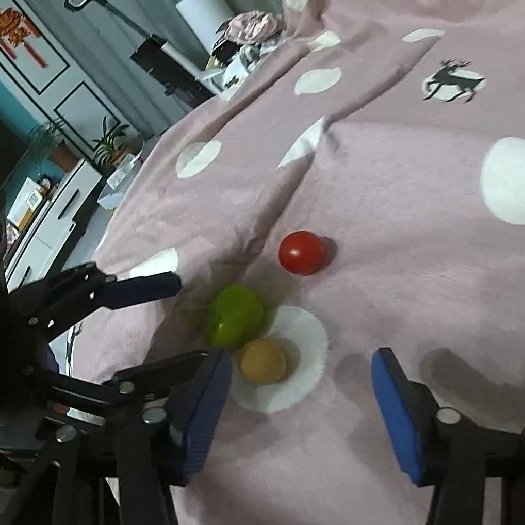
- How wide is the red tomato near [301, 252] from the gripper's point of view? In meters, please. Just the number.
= 0.033
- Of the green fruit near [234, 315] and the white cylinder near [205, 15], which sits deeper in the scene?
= white cylinder
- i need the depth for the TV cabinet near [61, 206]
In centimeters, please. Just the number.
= 149.4
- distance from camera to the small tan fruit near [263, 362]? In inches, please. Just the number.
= 6.5
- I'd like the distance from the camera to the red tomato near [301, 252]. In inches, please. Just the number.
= 7.7
